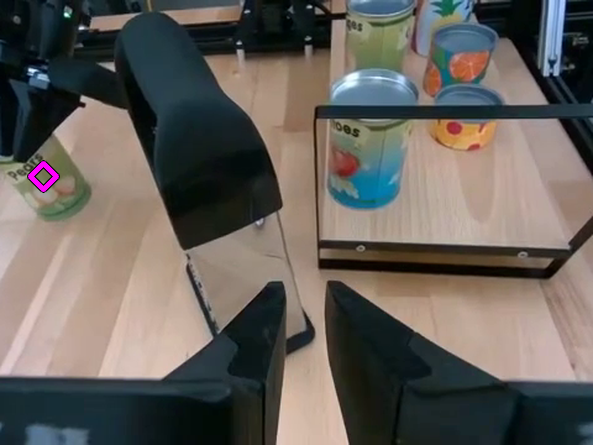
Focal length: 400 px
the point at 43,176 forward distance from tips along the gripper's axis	31 centimetres.
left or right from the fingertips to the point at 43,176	Left.
